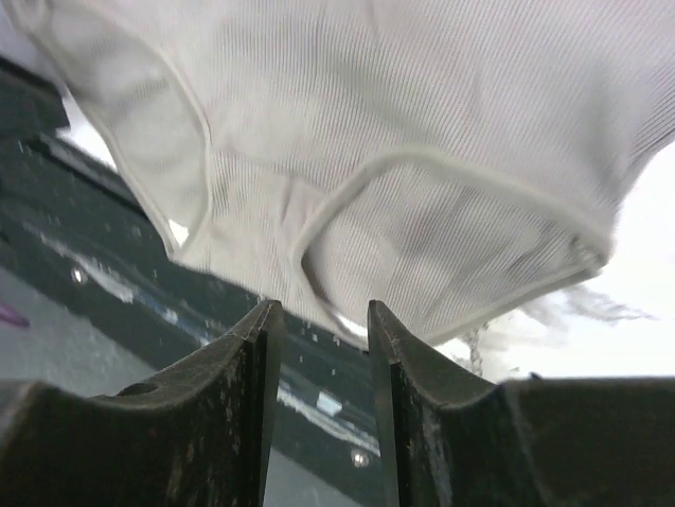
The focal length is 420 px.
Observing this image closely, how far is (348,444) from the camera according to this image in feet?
0.89

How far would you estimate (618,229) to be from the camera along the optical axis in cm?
16.5

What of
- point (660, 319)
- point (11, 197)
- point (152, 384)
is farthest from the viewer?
point (11, 197)

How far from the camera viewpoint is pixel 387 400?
0.09 m

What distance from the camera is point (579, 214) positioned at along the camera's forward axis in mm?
168

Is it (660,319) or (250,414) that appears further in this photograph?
(660,319)

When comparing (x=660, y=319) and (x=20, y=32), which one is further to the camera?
(x=20, y=32)

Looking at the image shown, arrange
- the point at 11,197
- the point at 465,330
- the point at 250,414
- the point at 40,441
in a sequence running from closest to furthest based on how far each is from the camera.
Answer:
the point at 40,441 < the point at 250,414 < the point at 465,330 < the point at 11,197

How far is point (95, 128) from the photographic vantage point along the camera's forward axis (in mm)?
249

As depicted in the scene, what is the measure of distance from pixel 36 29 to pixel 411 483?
0.30 m

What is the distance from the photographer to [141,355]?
0.32 m

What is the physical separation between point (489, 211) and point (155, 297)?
0.23 meters

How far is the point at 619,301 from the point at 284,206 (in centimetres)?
16.2

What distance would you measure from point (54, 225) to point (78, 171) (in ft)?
0.18

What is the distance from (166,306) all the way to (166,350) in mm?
39

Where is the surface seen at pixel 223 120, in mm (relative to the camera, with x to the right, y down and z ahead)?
(-59, -68, 214)

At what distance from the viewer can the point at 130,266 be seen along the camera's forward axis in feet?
0.94

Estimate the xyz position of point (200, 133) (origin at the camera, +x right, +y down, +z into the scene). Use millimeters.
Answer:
(-73, -64, 222)

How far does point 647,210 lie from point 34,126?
0.27 metres

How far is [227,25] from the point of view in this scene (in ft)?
0.63

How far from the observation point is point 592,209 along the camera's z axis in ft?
0.54

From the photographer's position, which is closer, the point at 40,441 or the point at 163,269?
the point at 40,441

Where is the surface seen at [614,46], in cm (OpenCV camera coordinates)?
(9.7, -7.2, 14.3)
